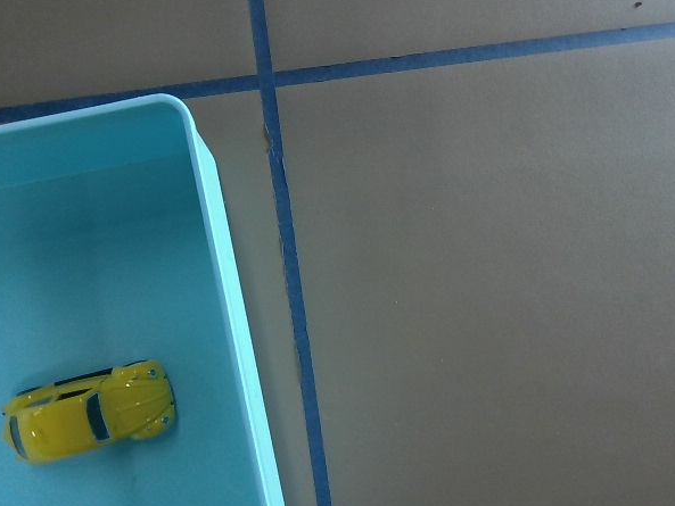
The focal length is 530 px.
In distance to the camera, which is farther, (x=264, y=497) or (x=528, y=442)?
(x=528, y=442)

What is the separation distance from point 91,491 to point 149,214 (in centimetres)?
19.5

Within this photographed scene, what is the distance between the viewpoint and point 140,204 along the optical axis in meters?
0.354

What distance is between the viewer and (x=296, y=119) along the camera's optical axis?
1.181 feet

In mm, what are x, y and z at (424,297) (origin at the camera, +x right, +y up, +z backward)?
(61, -31, -370)

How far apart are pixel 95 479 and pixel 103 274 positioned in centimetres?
14.1

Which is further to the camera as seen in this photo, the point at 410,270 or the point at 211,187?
the point at 410,270

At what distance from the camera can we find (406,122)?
364 millimetres

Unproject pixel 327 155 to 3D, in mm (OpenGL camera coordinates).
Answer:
(-7, 68, -362)

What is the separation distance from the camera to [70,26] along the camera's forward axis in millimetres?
350

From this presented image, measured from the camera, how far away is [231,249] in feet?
1.158

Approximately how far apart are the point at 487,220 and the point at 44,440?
1.047ft

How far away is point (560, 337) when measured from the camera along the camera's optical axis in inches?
14.77

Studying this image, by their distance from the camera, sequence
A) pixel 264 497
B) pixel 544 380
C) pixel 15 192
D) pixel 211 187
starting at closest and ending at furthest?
pixel 264 497 → pixel 211 187 → pixel 15 192 → pixel 544 380

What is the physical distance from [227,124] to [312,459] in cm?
24.0

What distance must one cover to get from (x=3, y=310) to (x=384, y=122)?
0.945 ft

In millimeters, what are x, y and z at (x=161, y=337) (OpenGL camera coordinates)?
(-120, -57, -360)

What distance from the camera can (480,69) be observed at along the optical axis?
0.365 metres

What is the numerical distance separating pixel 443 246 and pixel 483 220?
0.034 m

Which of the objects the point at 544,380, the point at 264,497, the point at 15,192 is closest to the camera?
the point at 264,497

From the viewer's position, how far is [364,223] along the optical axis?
0.365m

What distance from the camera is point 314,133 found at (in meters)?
0.361
